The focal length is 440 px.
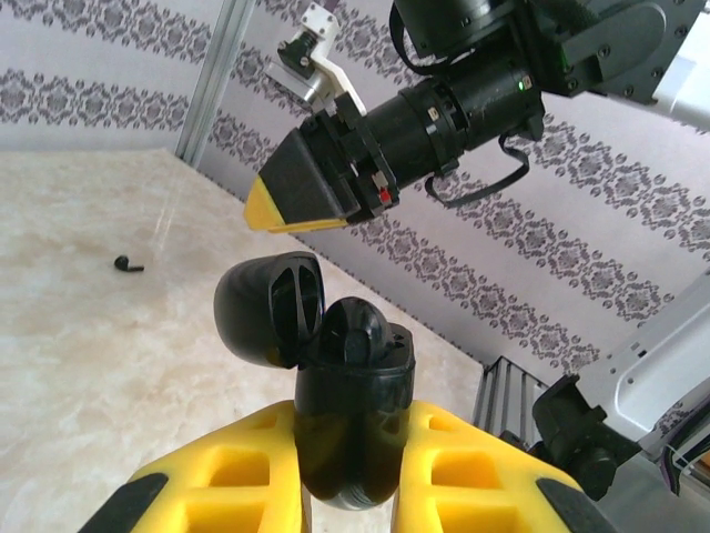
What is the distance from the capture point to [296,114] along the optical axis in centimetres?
80.5

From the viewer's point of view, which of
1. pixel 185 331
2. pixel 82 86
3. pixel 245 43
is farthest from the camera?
pixel 245 43

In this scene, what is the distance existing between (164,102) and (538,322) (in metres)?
0.77

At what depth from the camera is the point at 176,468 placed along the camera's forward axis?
0.06m

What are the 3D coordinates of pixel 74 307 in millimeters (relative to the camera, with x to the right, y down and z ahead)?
(-262, 35, 415)

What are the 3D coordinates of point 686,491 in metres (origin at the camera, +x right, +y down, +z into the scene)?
(0.527, 0.344, 0.673)

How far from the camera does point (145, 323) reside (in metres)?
0.44

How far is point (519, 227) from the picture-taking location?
0.71 metres

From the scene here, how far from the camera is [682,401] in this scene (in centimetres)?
68.6

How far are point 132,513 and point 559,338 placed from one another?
77.5 centimetres

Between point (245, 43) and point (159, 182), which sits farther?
point (245, 43)

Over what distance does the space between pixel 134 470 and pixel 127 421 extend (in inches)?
1.71

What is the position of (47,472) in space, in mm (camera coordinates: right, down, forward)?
(-201, 135, 288)

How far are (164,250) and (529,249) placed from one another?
1.813 feet

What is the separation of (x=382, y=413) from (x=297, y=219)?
8.17 inches

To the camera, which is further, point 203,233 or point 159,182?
point 159,182

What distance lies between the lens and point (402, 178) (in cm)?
28.4

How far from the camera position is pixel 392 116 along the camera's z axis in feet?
0.90

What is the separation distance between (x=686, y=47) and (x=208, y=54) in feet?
2.53

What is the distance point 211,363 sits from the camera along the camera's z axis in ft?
1.44

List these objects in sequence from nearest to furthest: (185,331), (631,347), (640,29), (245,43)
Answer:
(640,29)
(631,347)
(185,331)
(245,43)

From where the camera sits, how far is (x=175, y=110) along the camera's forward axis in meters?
0.82
